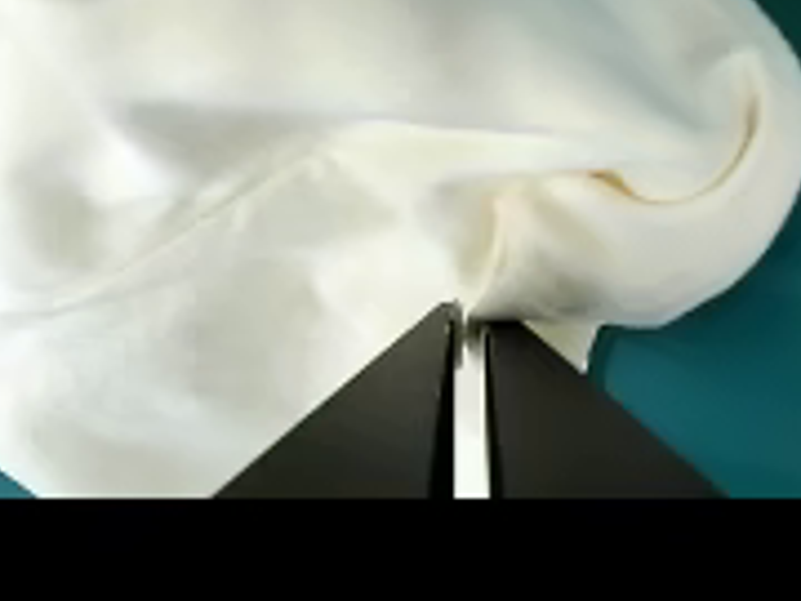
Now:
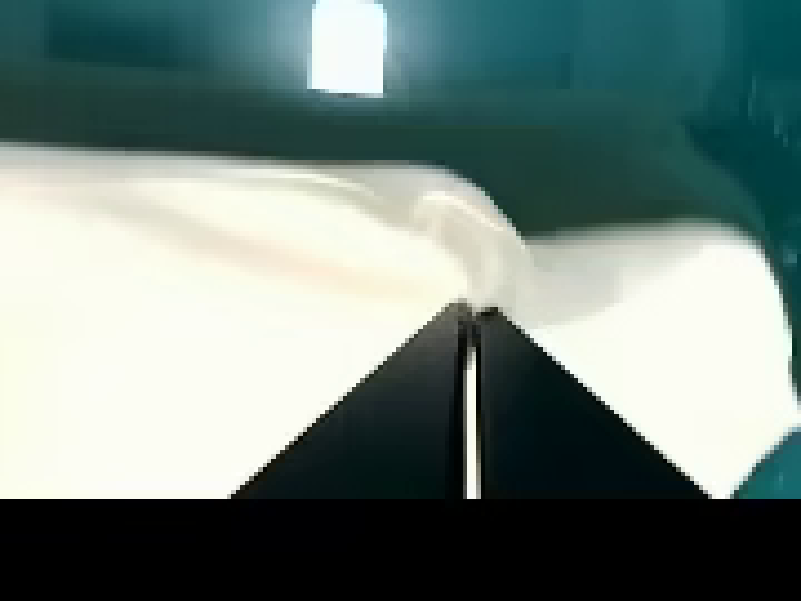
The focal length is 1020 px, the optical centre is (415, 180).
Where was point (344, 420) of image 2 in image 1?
on the gripper
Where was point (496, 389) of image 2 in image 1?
on the gripper
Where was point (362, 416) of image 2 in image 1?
on the gripper
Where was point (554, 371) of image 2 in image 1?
on the gripper
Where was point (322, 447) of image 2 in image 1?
on the gripper
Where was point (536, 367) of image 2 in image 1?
on the gripper
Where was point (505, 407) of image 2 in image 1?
on the gripper
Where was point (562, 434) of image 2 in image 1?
on the gripper
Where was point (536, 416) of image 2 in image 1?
on the gripper
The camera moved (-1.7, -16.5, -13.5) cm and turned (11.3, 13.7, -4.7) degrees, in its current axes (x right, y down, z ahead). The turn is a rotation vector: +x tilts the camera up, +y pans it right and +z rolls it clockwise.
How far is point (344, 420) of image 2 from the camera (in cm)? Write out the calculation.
Same point in image 1: it moves with the camera, so can't triangulate
Estimated depth: about 12.1 cm
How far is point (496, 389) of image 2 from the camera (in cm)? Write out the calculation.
Same point in image 1: it moves with the camera, so can't triangulate
Estimated depth: about 13.9 cm
